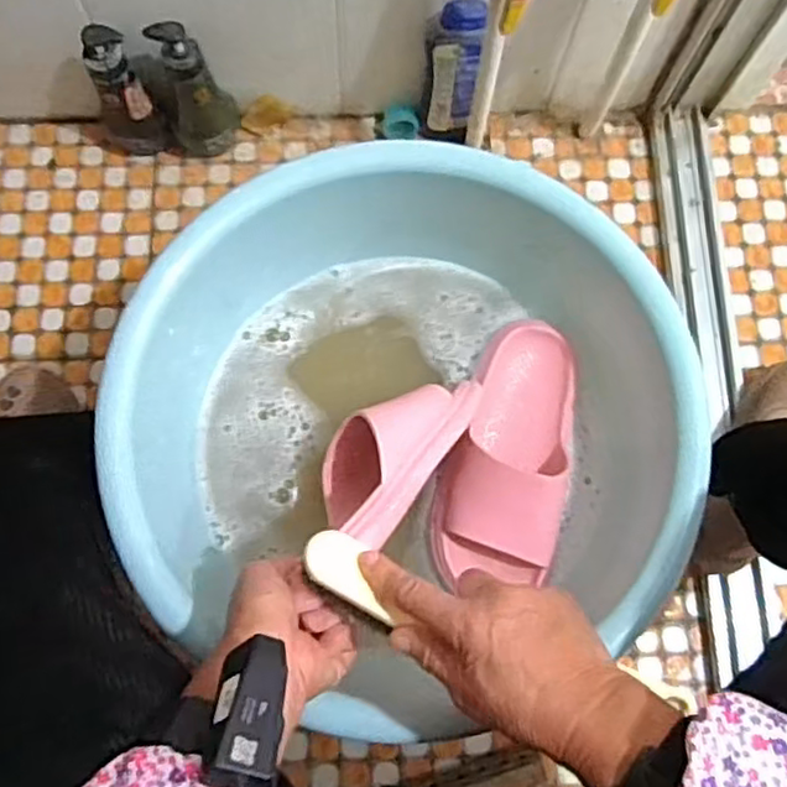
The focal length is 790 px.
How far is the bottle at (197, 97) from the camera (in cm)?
89.4
